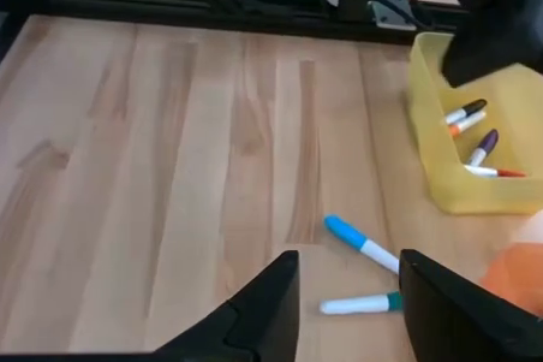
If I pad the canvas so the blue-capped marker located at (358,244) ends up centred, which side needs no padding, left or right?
Left
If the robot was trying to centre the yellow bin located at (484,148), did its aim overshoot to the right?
No
